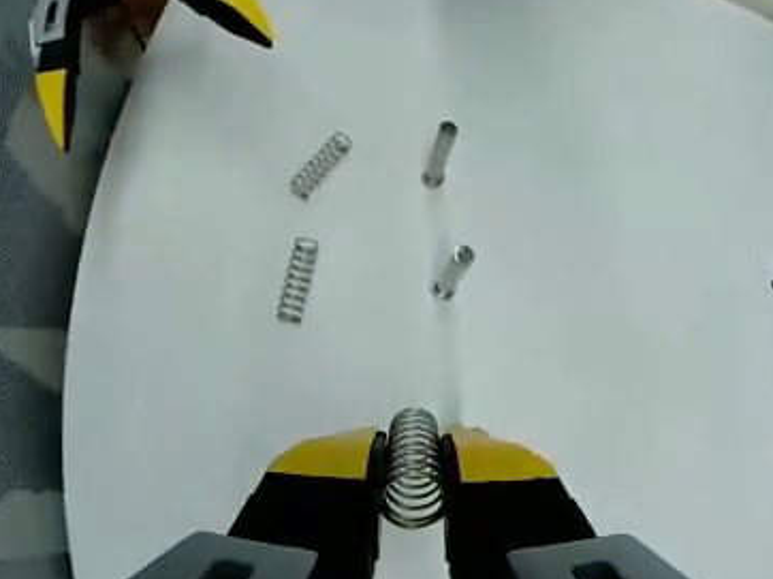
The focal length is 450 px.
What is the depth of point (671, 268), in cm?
31.3
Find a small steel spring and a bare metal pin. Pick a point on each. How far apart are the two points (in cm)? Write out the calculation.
Small steel spring: pixel (297, 272), depth ≈ 27.8 cm
Bare metal pin: pixel (445, 137), depth ≈ 26.7 cm
Offset across the image ≈ 12.2 cm
Depth offset = 27.8 − 26.7 = 1.1 cm
Total distance = √(offset across the image² + depth offset²) = √(12.2² + 1.1²) = 12.2 cm
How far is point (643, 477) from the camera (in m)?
0.246
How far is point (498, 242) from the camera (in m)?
0.304
